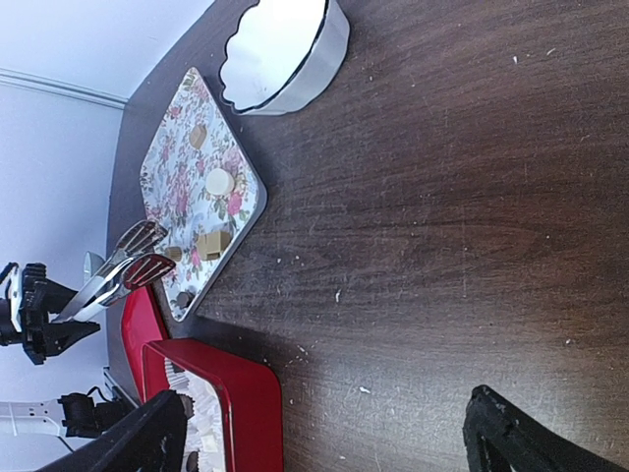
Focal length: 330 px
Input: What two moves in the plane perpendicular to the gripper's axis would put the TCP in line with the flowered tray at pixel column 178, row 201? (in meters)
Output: Left: 0.188 m, down: 0.038 m.
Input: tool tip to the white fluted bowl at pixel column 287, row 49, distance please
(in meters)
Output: 0.306 m.
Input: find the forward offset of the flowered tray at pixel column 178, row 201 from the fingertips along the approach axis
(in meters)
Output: Roughly 0.330 m.
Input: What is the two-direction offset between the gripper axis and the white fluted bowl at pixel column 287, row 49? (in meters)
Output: Left: 0.033 m, up: 0.135 m.
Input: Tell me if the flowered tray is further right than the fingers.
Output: No
